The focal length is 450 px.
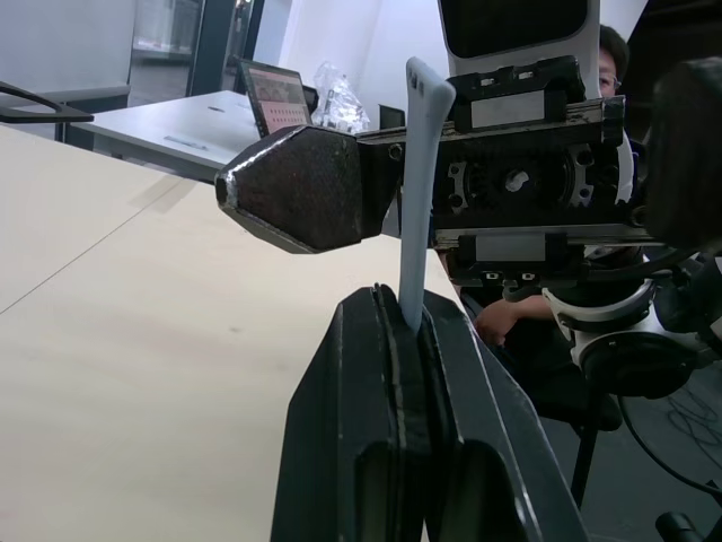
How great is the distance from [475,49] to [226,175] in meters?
0.097

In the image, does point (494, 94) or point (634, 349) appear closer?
point (494, 94)

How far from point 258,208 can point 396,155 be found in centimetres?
6.4

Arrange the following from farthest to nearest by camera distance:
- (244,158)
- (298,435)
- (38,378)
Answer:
(38,378), (244,158), (298,435)

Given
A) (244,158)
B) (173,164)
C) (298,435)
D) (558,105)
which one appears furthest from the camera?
(173,164)

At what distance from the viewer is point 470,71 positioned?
0.451 feet

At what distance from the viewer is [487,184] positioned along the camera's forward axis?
0.121 meters

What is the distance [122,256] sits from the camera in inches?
15.83

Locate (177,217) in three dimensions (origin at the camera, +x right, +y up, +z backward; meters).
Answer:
(-0.210, 0.066, -0.522)

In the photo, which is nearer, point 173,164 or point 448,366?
point 448,366

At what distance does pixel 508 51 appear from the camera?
0.131 metres

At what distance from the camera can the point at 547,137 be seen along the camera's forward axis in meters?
0.112

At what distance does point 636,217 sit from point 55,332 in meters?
0.329

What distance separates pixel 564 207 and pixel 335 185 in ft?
0.206

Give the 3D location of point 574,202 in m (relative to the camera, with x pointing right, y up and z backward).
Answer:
(0.060, 0.019, -0.120)

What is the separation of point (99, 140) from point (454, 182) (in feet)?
3.187

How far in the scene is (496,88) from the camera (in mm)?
113

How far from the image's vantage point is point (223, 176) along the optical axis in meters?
0.079

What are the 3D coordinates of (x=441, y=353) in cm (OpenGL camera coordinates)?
(1.3, -1.2, -6.6)

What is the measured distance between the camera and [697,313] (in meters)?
0.271

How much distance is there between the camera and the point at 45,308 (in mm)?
310

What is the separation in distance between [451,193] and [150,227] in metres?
0.430

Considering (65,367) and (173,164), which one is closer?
(65,367)
